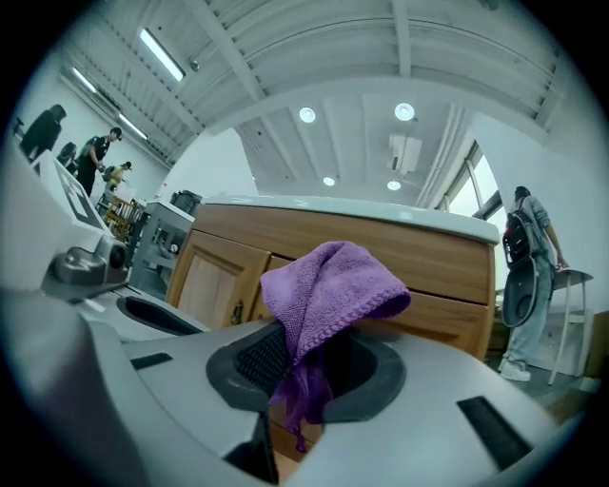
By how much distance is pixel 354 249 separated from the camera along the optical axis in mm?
112

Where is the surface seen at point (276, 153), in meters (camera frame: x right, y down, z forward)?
(-1.327, -3.951, 5.501)

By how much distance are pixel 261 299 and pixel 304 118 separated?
5.36 meters

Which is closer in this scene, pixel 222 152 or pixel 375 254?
pixel 375 254

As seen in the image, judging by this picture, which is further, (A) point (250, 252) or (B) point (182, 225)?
(B) point (182, 225)

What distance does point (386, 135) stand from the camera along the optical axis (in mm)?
3563

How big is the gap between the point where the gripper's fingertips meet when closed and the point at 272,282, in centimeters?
3.2

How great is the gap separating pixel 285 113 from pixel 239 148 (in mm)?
1962

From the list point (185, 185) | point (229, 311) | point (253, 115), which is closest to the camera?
point (229, 311)

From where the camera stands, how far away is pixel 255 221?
0.23 meters

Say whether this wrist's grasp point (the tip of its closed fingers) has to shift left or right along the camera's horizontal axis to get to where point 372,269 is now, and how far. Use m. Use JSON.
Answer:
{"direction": "right", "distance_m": 0.050}

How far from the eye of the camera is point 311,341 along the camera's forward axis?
68mm

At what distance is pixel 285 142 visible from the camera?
4923 mm

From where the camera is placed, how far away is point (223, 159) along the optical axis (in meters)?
3.18

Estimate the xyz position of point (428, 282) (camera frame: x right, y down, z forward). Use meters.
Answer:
(0.127, 0.040, 0.122)

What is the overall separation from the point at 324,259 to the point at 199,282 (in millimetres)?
276

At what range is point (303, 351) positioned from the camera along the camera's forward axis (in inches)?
2.70

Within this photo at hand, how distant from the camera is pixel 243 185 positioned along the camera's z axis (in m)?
4.23

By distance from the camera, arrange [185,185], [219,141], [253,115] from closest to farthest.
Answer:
1. [253,115]
2. [185,185]
3. [219,141]

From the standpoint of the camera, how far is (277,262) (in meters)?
0.19

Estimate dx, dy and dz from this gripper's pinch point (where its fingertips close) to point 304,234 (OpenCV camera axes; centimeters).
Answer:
(0.4, -6.7, 8.4)

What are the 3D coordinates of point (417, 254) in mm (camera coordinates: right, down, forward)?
(121, 10, 135)

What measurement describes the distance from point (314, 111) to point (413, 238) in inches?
213.37

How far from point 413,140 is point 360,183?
9.542ft

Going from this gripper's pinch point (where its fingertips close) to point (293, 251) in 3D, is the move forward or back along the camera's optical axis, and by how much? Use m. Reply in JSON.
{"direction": "forward", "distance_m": 0.081}

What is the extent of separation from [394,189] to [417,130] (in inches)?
109.09
